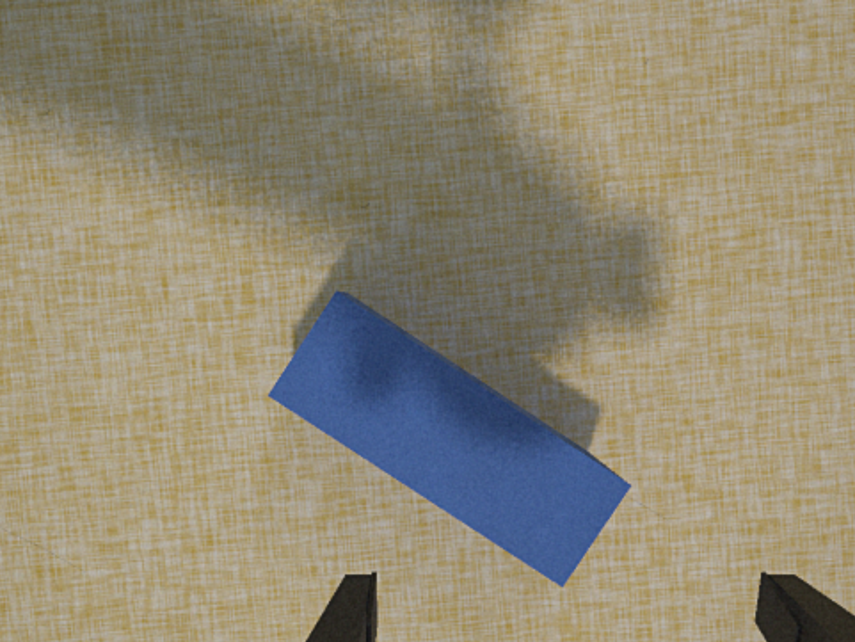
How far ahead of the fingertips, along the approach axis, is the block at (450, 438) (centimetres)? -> The forward distance from the fingertips along the gripper's axis to the block at (450, 438) is 12.5cm.
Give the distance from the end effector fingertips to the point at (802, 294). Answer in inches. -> Straight-line range from the fingertips to the point at (802, 294): 9.7in.
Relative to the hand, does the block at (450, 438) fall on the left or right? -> Relative to the gripper, the block at (450, 438) is on the left.
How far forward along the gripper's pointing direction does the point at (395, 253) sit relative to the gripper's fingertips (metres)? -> Along where the gripper points, the separation between its tips and the point at (395, 253) is 0.204m.
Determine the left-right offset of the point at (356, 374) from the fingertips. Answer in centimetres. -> The lateral move that lines the hand up with the point at (356, 374) is 5.2cm left.
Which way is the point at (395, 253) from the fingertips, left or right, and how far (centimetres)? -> The horizontal offset in the image from the tool tip to the point at (395, 253) is 4.1cm left.
